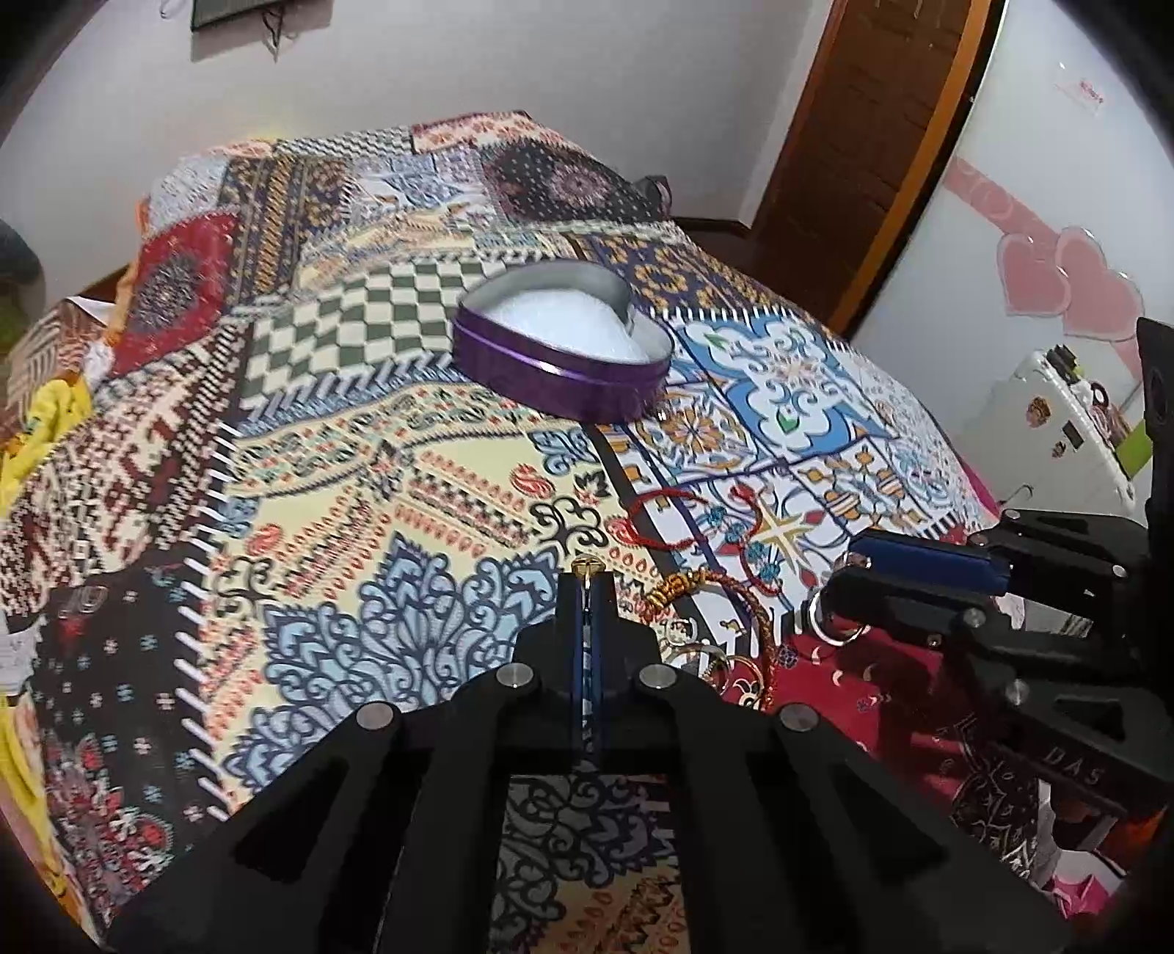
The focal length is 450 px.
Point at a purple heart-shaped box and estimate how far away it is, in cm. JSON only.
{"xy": [560, 382], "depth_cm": 18.5}
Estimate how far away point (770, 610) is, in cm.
14.3
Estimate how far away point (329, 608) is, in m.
0.128
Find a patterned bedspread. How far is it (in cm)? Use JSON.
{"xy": [287, 525], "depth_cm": 14.2}
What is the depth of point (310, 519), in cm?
14.7
